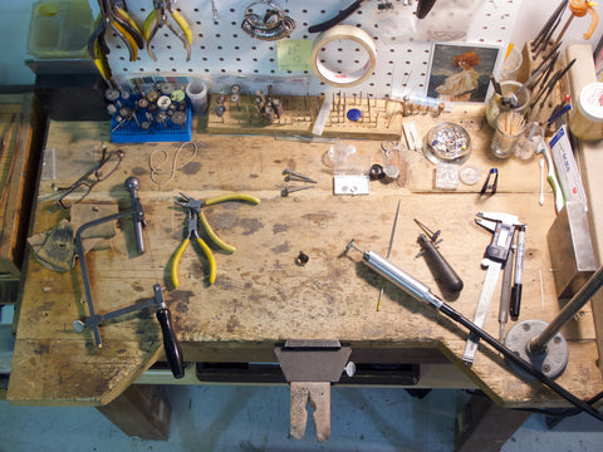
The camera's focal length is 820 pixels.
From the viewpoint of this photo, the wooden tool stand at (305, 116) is 4.4 feet away.
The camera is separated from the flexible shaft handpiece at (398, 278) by 3.8 feet.
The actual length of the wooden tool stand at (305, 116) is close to 1.0 feet.
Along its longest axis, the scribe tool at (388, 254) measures 0.5 feet.
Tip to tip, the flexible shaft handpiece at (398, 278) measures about 0.5 feet.
